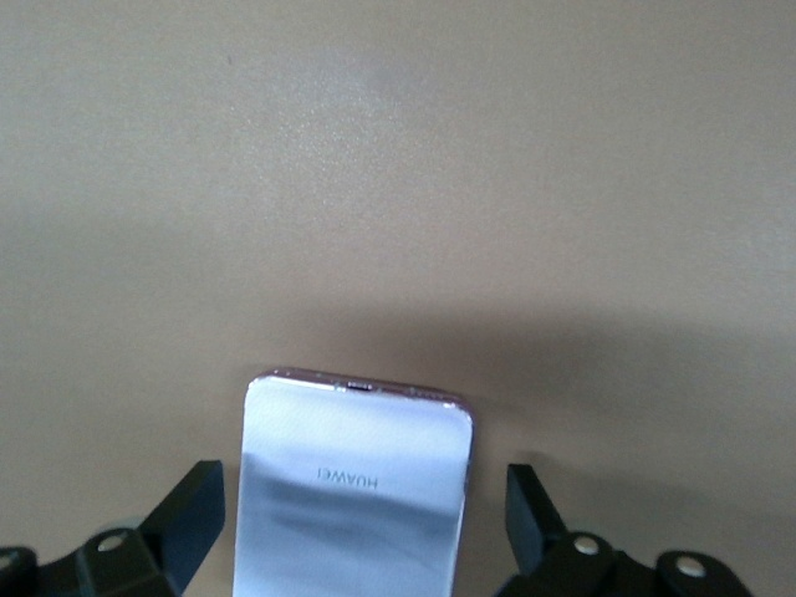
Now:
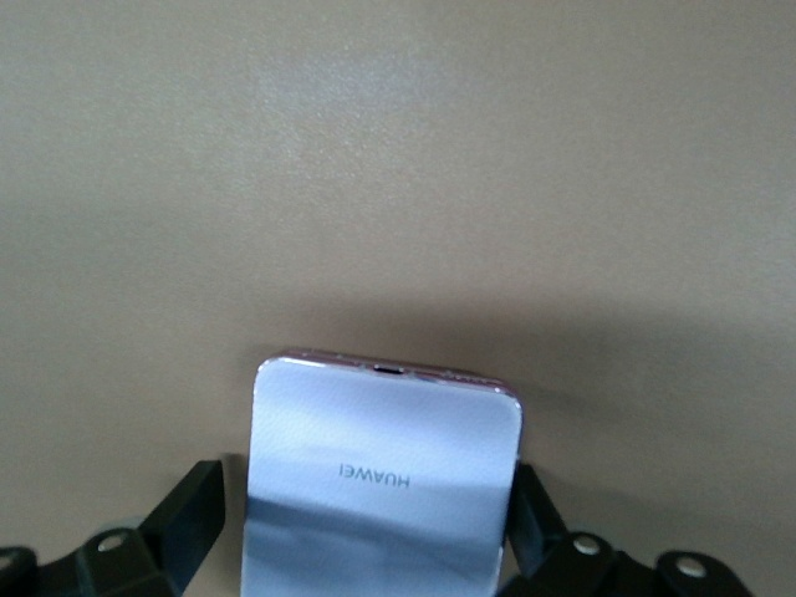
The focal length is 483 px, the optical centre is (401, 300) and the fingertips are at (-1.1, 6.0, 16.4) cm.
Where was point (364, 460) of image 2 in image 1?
[338, 464]
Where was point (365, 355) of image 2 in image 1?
[341, 372]
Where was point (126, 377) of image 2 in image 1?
[127, 387]
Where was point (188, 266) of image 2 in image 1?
[184, 281]
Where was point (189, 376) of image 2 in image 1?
[186, 385]
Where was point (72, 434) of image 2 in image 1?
[78, 440]
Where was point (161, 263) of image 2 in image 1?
[158, 278]
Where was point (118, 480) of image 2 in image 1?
[121, 481]
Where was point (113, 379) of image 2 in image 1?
[115, 389]
